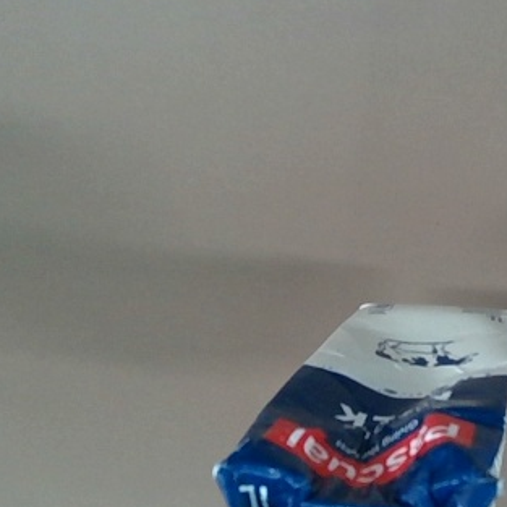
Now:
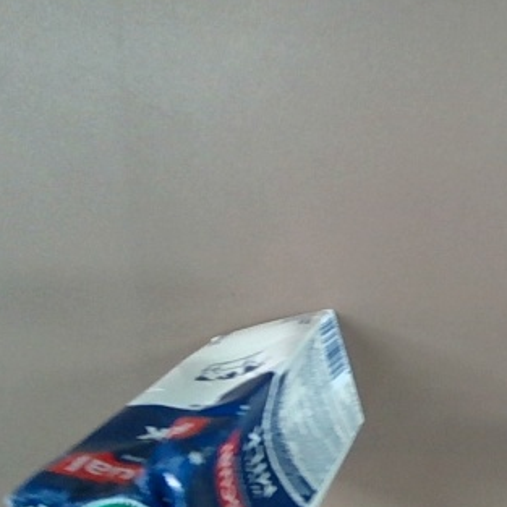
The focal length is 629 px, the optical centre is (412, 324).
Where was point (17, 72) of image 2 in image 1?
[286, 3]
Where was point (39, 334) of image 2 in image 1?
[262, 236]
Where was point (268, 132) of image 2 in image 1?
[500, 89]
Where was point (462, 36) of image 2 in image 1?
out of view
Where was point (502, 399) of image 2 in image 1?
out of view
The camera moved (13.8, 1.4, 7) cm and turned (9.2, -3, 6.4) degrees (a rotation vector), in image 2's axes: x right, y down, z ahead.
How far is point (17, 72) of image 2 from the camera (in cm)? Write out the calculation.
Same point in image 1: (286, 3)
Lens distortion: too large to triangulate
Depth ≈ 33.2 cm
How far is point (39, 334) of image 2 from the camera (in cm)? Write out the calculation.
Same point in image 1: (262, 236)
Lens distortion: small
With the camera's turn undone = (262, 236) rotated by (-9.2, 3, -6.4) degrees = (294, 353)
Disparity in x = 294 − 39 = 255 px
Pixels from centre = 294 − 412 = -118 px
Depth = (focal length × move right − pixels from centre × move ahead) / disparity = (629 × 13.8 − (-118) × 7) / 255 = (8680.2 − (-826)) / 255 = 9506.2 / 255 = 37.3 cm
